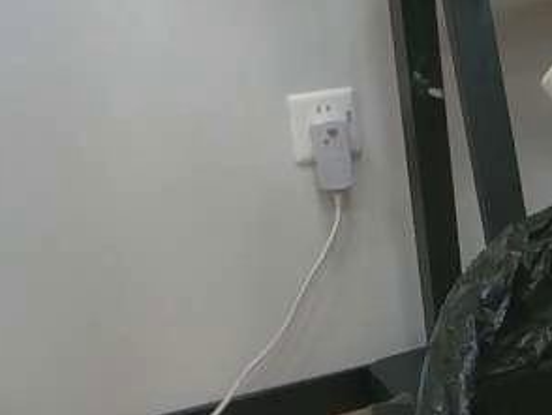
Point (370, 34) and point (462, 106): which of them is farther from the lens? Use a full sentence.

Depth comparison of point (370, 34) and point (462, 106): the farther is point (370, 34).

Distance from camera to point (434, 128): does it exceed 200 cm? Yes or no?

No

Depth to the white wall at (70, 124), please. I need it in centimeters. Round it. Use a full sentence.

The camera is separated from the white wall at (70, 124) by 90 cm.

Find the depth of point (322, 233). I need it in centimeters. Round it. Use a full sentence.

The depth of point (322, 233) is 97 cm.

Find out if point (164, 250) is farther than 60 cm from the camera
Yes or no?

Yes

